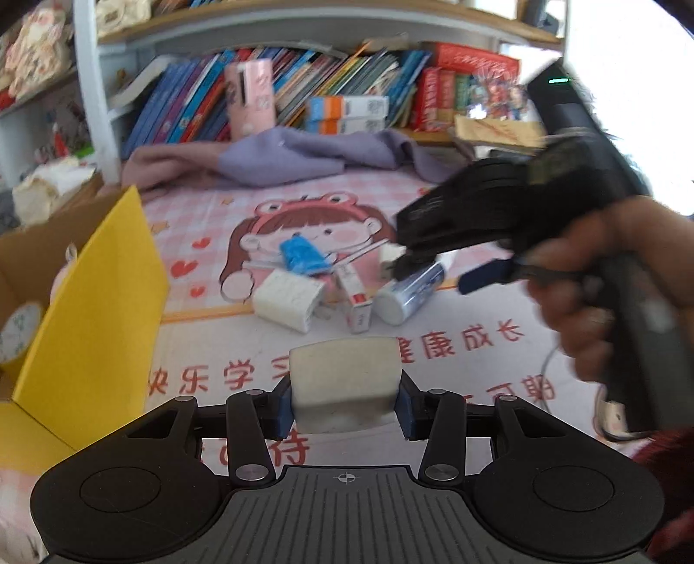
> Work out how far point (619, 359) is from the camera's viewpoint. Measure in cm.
9.8 cm
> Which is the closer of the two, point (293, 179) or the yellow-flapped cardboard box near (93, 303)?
the yellow-flapped cardboard box near (93, 303)
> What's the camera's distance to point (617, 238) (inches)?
3.8 in
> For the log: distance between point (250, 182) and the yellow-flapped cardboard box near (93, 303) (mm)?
354 mm
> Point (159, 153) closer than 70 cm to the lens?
yes
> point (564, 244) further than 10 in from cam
no
